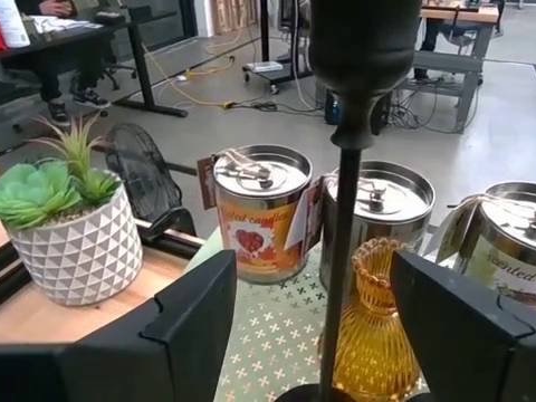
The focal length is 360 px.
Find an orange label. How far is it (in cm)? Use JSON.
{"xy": [255, 228], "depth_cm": 26.8}
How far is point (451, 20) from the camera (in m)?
2.87
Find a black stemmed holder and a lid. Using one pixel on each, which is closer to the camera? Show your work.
Black stemmed holder: pixel (362, 35), depth ≈ 7.5 cm
Lid: pixel (260, 171), depth ≈ 28.2 cm
Compare the depths: 7.5 < 28.2
Closer: black stemmed holder
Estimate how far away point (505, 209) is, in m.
0.24
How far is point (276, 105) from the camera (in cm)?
342.2
